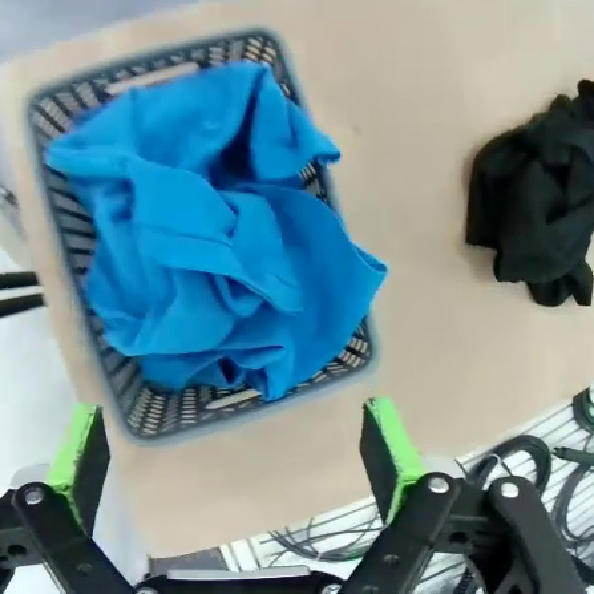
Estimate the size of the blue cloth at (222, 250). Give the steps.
Real size ≈ 26.9 cm
Edge pixels: (156, 86), (281, 395)
Size in pixels = √((281 - 156)² + (395 - 86)²) = 333 px
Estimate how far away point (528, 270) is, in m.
0.481
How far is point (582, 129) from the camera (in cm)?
44.4
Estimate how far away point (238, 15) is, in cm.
48.1
